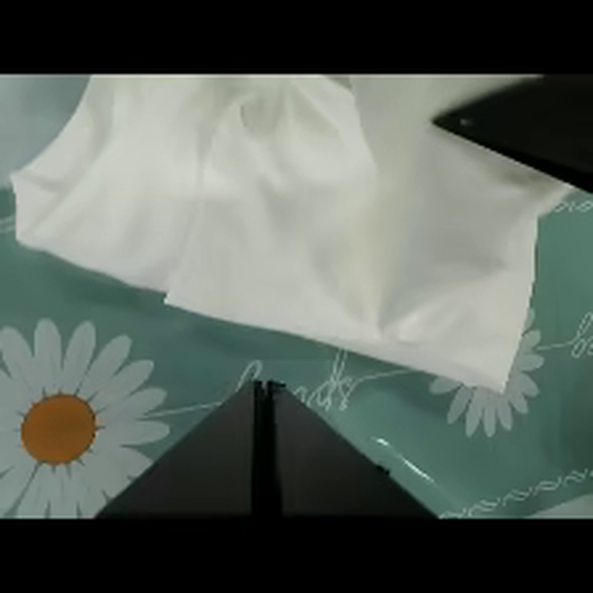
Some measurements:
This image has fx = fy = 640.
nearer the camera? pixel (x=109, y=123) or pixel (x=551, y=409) Pixel (x=109, y=123).
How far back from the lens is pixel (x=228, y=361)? 38.2cm.
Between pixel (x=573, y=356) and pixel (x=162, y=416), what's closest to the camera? Pixel (x=162, y=416).
